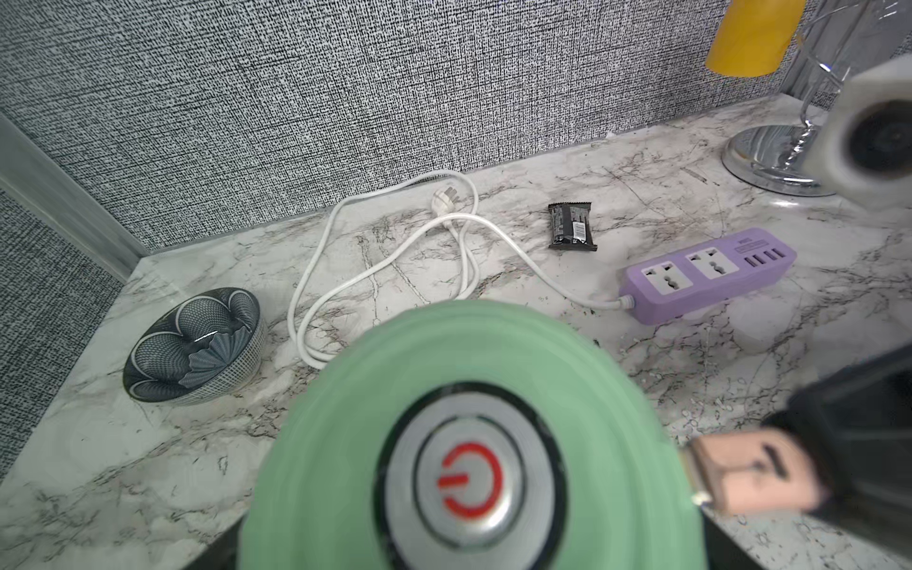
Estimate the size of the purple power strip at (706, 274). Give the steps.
Real span: about 15.9 cm
Edge pixels: (634, 298), (788, 247)
Apparent span = sqrt((788 - 634)^2 + (298 - 247)^2) = 162 px
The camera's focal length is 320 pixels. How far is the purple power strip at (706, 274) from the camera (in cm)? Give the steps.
Depth = focal length * real span / apparent span = 320 * 15.9 / 162 = 31.4 cm
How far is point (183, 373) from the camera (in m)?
0.302
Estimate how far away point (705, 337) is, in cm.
29.1
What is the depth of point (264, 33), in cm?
38.0
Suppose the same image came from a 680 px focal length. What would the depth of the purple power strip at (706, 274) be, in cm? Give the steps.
Depth = focal length * real span / apparent span = 680 * 15.9 / 162 = 66.7 cm
